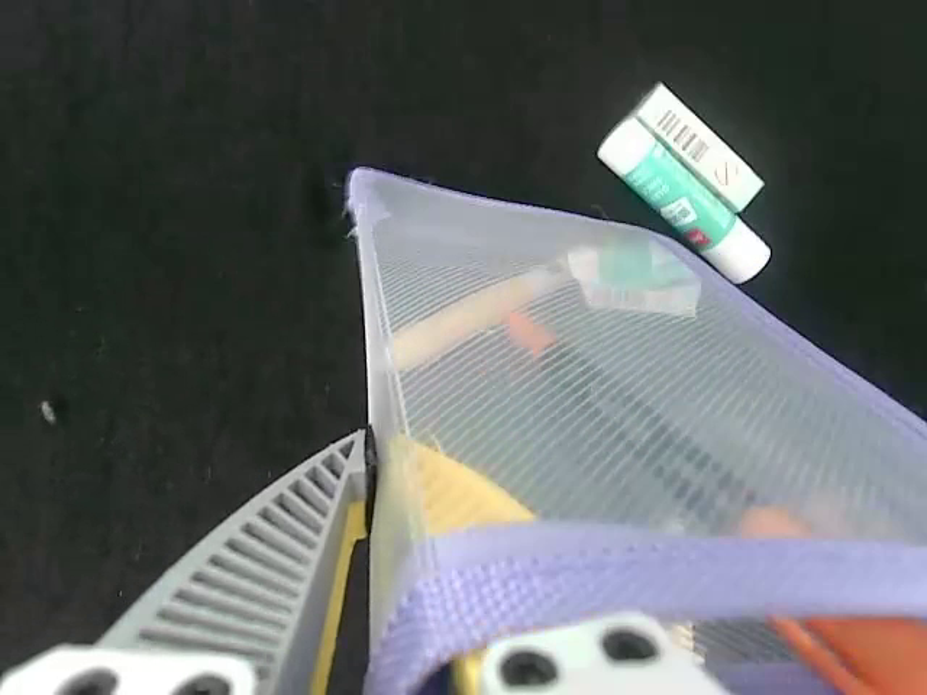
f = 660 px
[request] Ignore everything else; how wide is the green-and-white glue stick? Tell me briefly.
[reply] Something like 2.0 centimetres.
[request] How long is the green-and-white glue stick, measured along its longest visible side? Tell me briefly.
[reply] around 9.1 centimetres
